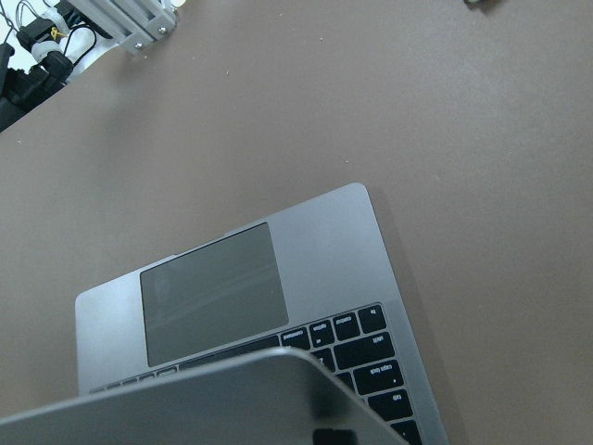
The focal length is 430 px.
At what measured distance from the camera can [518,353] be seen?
0.26 m

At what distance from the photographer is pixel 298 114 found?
1.231 feet

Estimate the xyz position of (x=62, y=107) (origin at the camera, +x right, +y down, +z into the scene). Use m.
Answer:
(-0.287, -0.139, 0.523)

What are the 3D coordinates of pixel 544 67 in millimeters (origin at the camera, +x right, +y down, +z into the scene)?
(173, -108, 299)

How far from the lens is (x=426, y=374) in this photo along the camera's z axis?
280 millimetres

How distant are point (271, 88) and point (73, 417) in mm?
315

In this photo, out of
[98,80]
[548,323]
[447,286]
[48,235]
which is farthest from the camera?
[98,80]

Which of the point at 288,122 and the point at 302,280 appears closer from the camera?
the point at 302,280

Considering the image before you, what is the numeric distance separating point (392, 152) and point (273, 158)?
0.340 feet

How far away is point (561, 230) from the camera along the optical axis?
0.885 feet

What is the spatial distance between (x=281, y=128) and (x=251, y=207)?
0.246 feet

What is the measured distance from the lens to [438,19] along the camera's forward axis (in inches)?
13.49

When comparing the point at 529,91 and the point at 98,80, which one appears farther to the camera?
the point at 98,80

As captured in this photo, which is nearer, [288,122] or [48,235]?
[288,122]

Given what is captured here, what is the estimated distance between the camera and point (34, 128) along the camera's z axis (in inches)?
21.11

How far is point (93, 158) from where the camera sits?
475 mm

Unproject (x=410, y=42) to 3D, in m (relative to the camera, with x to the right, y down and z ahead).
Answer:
(0.092, -0.145, 0.348)

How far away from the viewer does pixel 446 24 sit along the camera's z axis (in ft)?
1.11

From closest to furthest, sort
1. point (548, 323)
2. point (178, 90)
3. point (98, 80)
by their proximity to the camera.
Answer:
point (548, 323) → point (178, 90) → point (98, 80)

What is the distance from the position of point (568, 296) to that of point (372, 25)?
259 millimetres

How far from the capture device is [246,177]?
381mm

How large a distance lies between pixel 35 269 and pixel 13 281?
0.04 meters

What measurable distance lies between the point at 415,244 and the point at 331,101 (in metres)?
0.14
